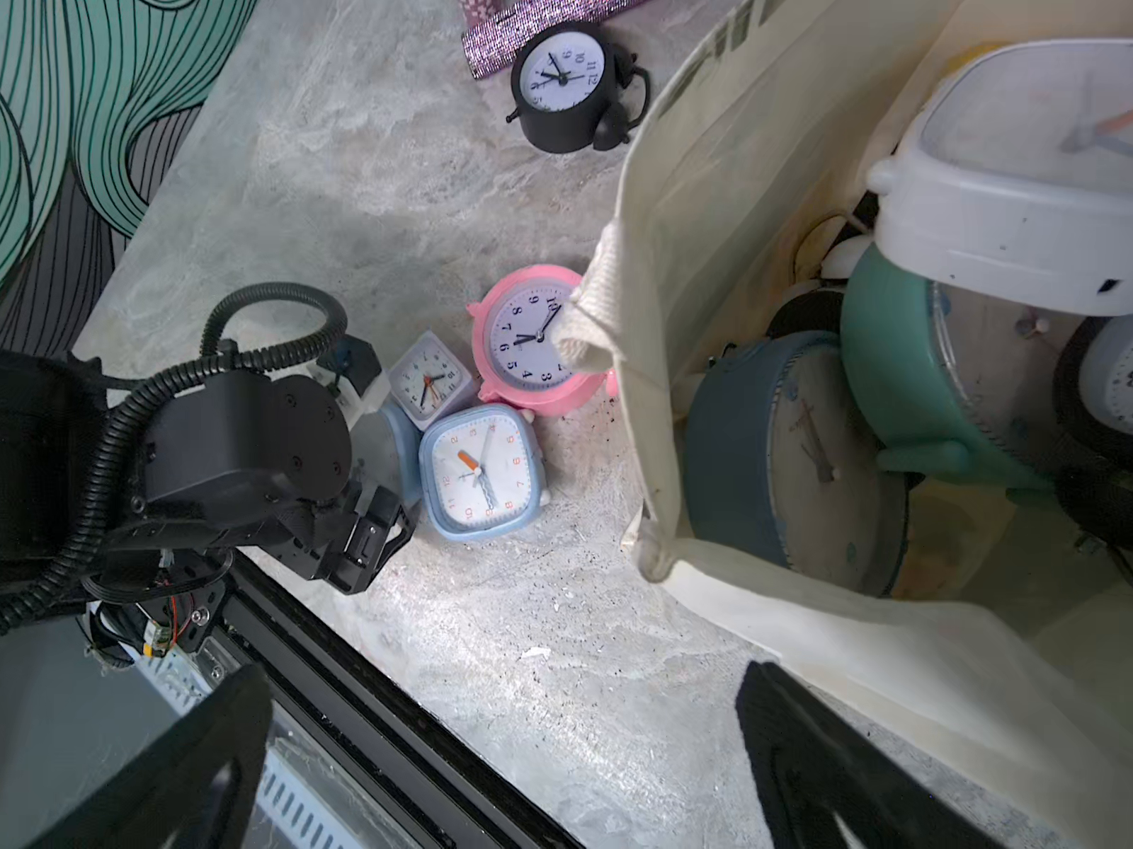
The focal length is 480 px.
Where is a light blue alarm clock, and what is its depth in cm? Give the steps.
Pixel: (486, 497)
Opposite edges: (422, 484), (541, 460)
Size in the image = √((541 - 422)² + (484 - 460)²) = 121 px
Actual size ≈ 9.7 cm
Depth = focal length × actual size / size in the image = 480 × 9.7 / 121 = 38.5 cm
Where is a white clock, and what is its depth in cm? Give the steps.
Pixel: (435, 384)
Opposite edges: (404, 410), (456, 358)
Size in the image = √((456 - 404)² + (410 - 358)²) = 74 px
Actual size ≈ 6.1 cm
Depth = focal length × actual size / size in the image = 480 × 6.1 / 74 = 39.6 cm
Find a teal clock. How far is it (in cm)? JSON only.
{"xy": [949, 355], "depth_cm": 18.4}
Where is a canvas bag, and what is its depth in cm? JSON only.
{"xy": [798, 93], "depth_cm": 18.7}
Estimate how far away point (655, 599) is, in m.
0.343
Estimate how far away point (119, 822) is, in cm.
6.2
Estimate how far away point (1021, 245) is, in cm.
15.8
